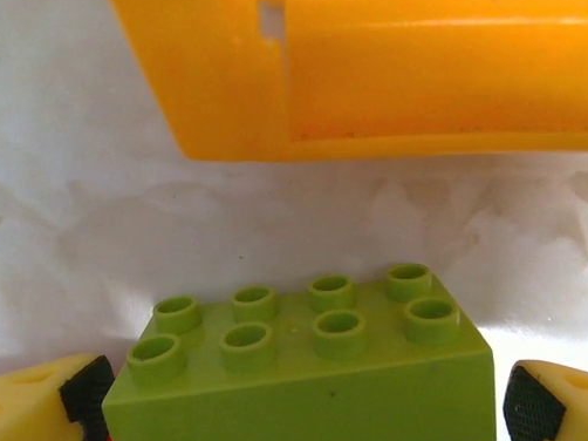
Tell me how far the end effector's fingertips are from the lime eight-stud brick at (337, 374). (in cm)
2 centimeters
